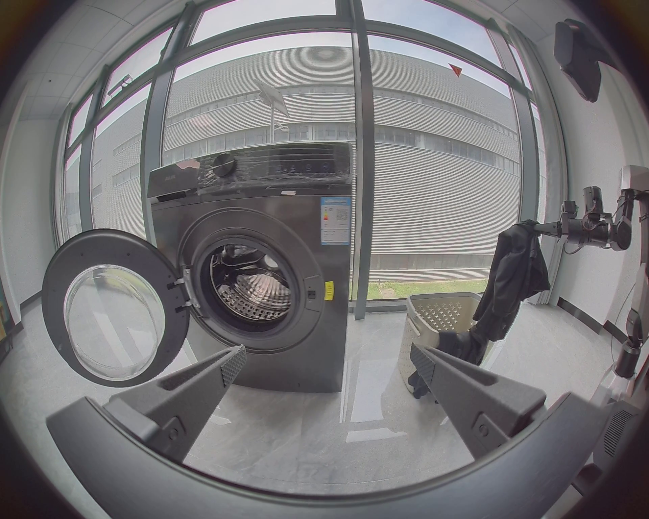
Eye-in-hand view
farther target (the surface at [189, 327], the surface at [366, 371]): The surface at [366, 371].
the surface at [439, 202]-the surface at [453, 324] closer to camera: The surface at [453, 324].
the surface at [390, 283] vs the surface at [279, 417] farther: The surface at [390, 283].
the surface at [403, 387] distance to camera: 59.4 centimetres.
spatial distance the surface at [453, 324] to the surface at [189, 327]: 111.4 centimetres.
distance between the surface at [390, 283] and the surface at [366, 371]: 63.7 centimetres.
